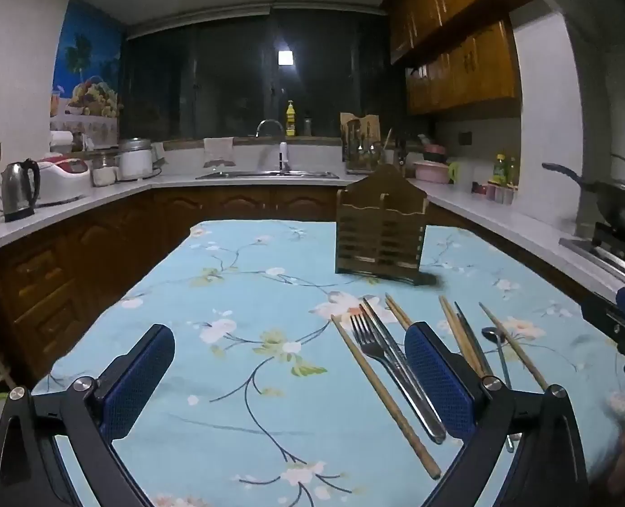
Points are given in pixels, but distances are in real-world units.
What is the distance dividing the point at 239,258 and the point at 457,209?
2.521 feet

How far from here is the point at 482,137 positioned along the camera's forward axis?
1.38m

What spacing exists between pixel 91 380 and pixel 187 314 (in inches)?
11.24

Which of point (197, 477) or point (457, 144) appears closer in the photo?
point (197, 477)

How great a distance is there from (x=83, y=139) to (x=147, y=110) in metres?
0.74

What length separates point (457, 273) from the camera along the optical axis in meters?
0.47

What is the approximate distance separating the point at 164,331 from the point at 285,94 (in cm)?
218.4

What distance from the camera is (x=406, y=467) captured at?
15.0 cm

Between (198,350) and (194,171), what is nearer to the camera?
(198,350)

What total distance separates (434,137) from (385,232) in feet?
6.62

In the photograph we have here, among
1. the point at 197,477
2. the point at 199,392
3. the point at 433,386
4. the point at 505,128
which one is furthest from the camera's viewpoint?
the point at 505,128

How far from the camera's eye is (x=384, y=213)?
1.368ft

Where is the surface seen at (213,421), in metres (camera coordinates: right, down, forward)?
(-0.076, 0.137, 0.184)

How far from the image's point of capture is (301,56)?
179.3 cm

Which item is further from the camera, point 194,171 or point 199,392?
point 194,171

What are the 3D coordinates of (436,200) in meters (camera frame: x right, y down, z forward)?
(0.511, -0.212, 1.053)

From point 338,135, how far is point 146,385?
211.4 centimetres

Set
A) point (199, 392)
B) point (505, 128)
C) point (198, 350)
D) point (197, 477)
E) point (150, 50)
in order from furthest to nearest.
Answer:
point (150, 50) > point (505, 128) > point (198, 350) > point (199, 392) > point (197, 477)

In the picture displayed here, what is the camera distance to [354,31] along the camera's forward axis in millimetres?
1715

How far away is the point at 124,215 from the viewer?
45.17 inches

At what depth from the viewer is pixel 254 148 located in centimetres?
187.0

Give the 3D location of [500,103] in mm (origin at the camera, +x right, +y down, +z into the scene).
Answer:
(865, -657, 904)

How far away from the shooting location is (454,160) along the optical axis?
1.74 metres
